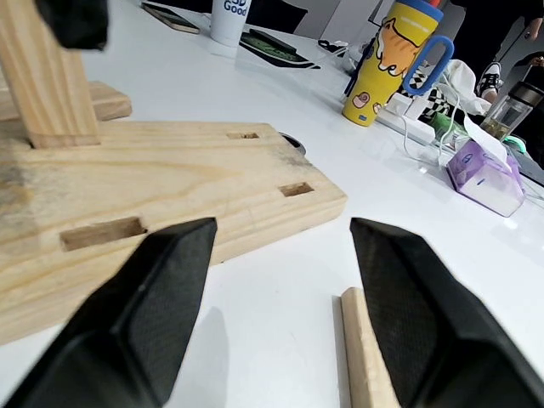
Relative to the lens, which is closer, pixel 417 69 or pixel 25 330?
pixel 25 330

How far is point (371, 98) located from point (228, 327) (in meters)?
0.50

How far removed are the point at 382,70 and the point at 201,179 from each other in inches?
17.31

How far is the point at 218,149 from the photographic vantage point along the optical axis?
218 millimetres

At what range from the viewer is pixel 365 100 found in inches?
19.72

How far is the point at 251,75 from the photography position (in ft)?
1.66

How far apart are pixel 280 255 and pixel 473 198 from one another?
1.355ft

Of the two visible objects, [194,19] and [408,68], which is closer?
[408,68]

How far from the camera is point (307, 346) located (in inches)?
5.80

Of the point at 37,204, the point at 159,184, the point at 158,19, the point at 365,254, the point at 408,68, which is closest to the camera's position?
the point at 365,254

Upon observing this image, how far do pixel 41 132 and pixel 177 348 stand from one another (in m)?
0.16

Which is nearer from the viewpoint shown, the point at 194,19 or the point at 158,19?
the point at 158,19

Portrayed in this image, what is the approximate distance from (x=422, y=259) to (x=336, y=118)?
1.586 ft

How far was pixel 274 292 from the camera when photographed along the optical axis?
0.16 metres

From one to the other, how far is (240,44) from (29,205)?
70.9 centimetres

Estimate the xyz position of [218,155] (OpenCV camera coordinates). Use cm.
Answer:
(-4.8, -4.9, 21.1)

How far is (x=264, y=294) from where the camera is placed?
6.33 inches

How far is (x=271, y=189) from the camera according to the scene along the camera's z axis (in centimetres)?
20.0

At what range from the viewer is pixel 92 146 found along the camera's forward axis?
0.555ft

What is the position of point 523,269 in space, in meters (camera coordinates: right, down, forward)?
(0.299, 0.067, 0.312)

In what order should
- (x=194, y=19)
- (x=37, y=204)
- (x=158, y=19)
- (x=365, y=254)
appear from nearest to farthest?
(x=365, y=254), (x=37, y=204), (x=158, y=19), (x=194, y=19)

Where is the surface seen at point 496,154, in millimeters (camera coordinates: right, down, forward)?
(360, -100, 422)

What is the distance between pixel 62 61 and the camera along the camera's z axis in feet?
0.44
